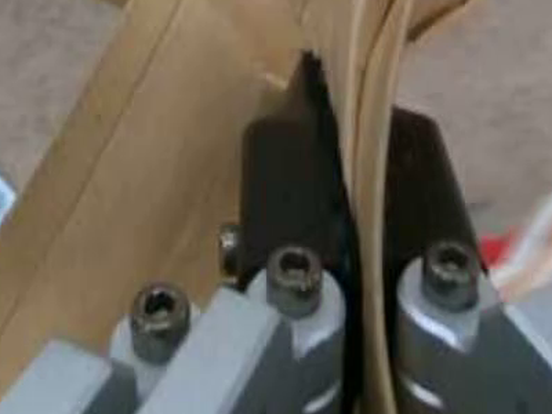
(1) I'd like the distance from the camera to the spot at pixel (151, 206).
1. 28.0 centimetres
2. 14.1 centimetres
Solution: 2.
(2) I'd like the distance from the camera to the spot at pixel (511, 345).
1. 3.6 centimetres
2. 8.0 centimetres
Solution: 2.
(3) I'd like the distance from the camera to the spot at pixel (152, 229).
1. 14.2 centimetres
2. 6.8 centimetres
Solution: 1.
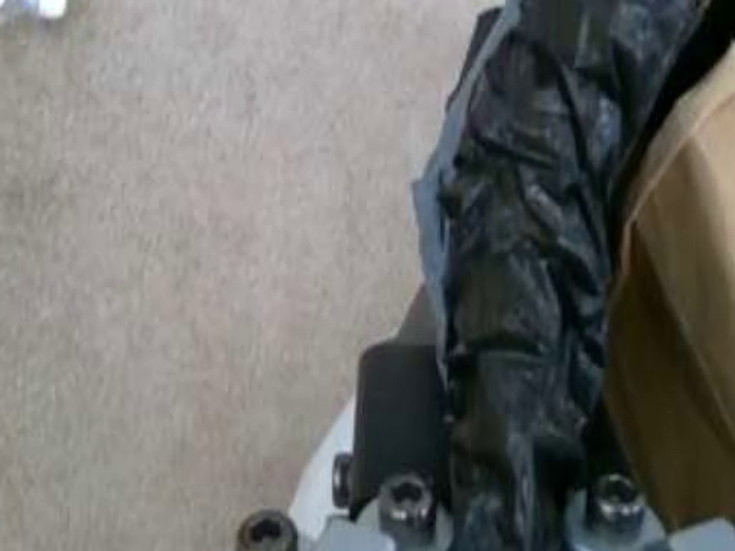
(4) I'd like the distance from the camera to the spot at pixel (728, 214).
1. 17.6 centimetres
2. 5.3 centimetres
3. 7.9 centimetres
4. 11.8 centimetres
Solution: 4.
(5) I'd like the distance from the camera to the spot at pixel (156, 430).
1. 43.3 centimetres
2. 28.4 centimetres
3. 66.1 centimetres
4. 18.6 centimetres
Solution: 1.
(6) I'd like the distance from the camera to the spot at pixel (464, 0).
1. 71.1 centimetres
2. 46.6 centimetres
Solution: 1.
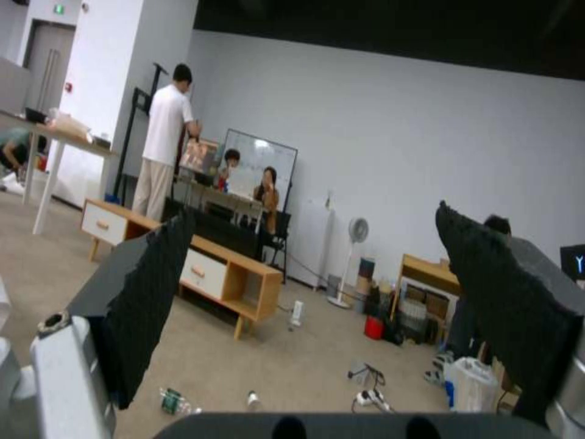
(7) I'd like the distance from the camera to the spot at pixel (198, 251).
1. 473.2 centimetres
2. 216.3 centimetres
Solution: 2.
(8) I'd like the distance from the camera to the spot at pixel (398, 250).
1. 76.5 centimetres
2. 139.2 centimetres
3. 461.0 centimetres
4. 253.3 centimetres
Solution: 3.
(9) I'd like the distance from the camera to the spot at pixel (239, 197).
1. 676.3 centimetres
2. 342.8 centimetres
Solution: 2.
